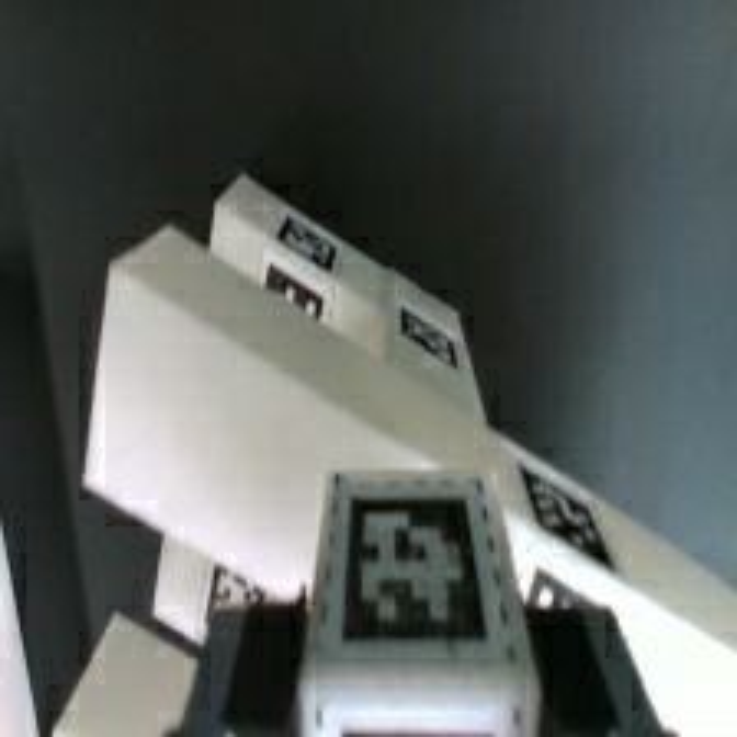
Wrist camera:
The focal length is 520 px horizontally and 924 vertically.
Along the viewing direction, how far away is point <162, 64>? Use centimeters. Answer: Its depth is about 19.9 centimeters.
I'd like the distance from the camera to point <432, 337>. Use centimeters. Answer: Its depth is about 17.7 centimeters.
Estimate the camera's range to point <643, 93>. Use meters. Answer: Looks like 0.194 meters.
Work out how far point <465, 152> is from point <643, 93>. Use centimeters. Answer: approx 6.6 centimeters
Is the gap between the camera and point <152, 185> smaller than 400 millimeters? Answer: Yep.
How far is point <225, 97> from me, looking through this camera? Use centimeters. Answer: Close to 20.0 centimeters.
